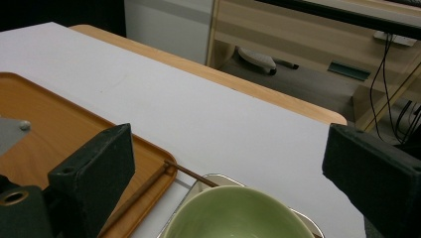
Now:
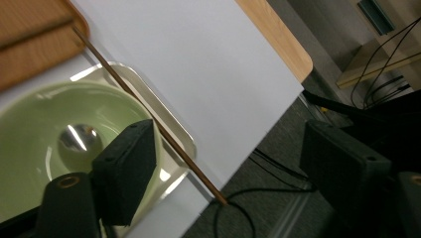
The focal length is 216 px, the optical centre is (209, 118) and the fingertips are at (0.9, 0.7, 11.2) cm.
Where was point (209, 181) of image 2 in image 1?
out of view
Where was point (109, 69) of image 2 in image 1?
[204, 181]
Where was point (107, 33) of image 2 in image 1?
[185, 156]
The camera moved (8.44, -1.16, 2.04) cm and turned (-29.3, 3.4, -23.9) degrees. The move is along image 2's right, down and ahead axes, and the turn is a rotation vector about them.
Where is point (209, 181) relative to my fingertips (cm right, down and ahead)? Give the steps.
Match in image 1: out of view, so can't triangulate
Estimated depth ≈ 23.6 cm
Right of the camera = (x - centre x) * depth / focal length = (209 - 209) * 23.6 / 216 = 0.0 cm
Down from the camera = (y - centre y) * depth / focal length = (181 - 118) * 23.6 / 216 = 6.9 cm
Offset = (right, down, depth) - fingertips = (0.0, 6.9, 23.6) - (0.9, 0.7, 11.2) = (-0.9, 6.2, 12.4) cm
Would closing now pinch that exact spot? no
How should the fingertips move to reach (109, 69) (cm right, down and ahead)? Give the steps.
Match in image 1: (204, 181)
Lens distortion: small
Corrected for the turn = (204, 181) rotated by (29.3, -3.4, 23.9) degrees = (189, 61)
Disparity in x = 189 - 109 = 80 px
Pixels from centre = 189 - 209 = -20 px
Depth = (focal length * move right - pixels from centre * move ahead) / disparity = (216 * 8.44 - (-20) * 2.04) / 80 = (1823.04 - (-40.8)) / 80 = 1863.84 / 80 = 23.3 cm
Right of the camera = (x - centre x) * depth / focal length = (109 - 209) * 23.3 / 216 = -10.8 cm
Down from the camera = (y - centre y) * depth / focal length = (69 - 118) * 23.3 / 216 = -5.3 cm
Offset = (right, down, depth) - fingertips = (-10.8, -5.3, 23.3) - (0.9, 0.7, 11.2) = (-11.7, -6.0, 12.1) cm
Would closing now pinch that exact spot? no
